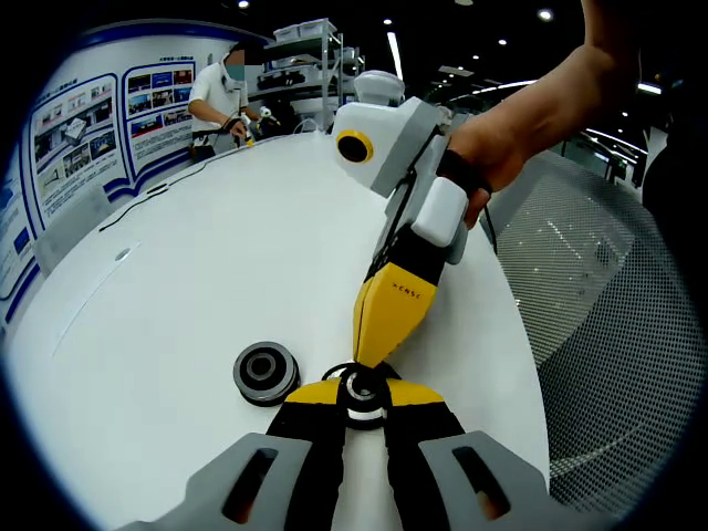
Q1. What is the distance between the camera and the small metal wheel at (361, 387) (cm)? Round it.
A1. 12 cm

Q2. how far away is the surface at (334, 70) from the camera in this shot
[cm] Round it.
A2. 192 cm

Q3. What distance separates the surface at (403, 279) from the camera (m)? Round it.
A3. 0.10 m

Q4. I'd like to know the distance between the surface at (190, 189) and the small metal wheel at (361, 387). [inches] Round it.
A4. 27 in

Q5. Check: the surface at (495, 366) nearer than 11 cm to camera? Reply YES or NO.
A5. NO

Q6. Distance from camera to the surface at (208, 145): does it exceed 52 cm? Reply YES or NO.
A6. YES

